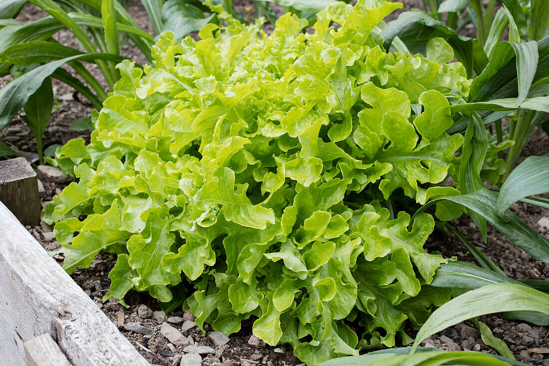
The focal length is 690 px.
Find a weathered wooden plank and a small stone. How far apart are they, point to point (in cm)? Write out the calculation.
Weathered wooden plank: at (44, 352), depth ≈ 46.5 cm
Small stone: at (54, 174), depth ≈ 71.6 cm
Gap across the image ≈ 14.3 cm
Depth gap = 71.6 - 46.5 = 25.1 cm
Total distance = √(gap across the image² + depth gap²) = √(14.3² + 25.1²) = 28.9 cm
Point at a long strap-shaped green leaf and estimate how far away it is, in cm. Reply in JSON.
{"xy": [411, 358], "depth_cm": 41.2}
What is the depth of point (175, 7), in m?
0.796
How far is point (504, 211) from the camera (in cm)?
50.4
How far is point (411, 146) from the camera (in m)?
0.550
